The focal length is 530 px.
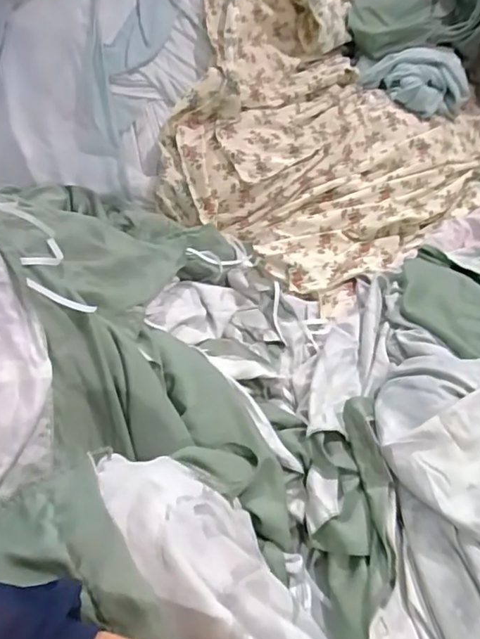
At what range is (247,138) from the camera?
1.304 metres

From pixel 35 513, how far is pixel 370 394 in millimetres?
620

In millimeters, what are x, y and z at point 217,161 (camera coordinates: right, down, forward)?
(-55, -384, 1271)

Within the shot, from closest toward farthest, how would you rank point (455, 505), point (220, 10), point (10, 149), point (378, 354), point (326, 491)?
point (455, 505) → point (326, 491) → point (378, 354) → point (220, 10) → point (10, 149)

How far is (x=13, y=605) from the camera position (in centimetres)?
27.4

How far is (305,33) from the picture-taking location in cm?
153.7

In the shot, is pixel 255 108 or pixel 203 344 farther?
pixel 255 108

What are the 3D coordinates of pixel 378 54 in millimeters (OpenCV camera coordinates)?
(427, -818, 1598)

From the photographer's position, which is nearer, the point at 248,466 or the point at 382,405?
the point at 248,466

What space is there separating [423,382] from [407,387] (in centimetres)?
2.7

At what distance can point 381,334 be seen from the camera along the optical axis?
0.975 metres

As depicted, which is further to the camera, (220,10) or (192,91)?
(220,10)

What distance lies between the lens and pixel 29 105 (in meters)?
1.318

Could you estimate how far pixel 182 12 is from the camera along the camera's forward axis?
53.33 inches

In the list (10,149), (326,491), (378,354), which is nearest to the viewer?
(326,491)

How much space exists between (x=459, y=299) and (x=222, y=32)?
0.912 meters

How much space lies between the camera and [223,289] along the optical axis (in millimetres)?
1060

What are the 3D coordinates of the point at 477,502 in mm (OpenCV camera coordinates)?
(291, 224, 662)

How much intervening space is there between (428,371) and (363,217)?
1.760 feet

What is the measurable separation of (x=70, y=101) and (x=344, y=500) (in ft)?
3.670

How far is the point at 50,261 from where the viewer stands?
756mm

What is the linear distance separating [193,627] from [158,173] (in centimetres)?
112.2

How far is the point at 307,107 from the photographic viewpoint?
1.401 m
